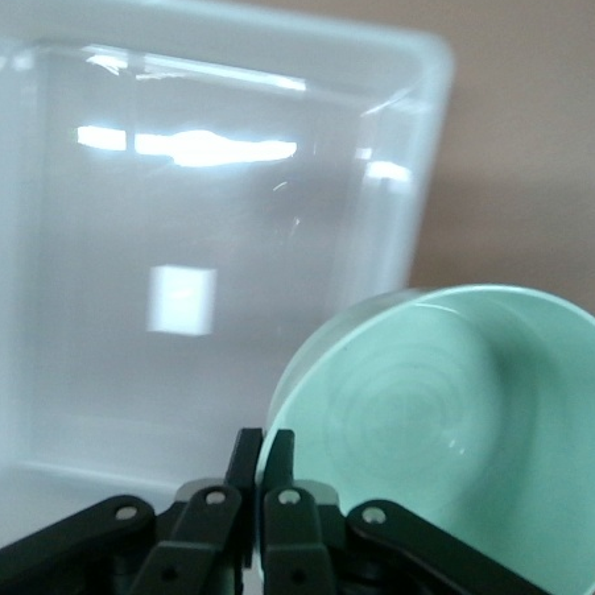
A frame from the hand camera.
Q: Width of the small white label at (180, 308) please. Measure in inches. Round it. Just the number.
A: 2
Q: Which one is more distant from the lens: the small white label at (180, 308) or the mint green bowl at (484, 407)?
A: small white label
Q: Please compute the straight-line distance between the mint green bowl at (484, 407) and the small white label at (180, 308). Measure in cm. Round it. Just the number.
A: 22
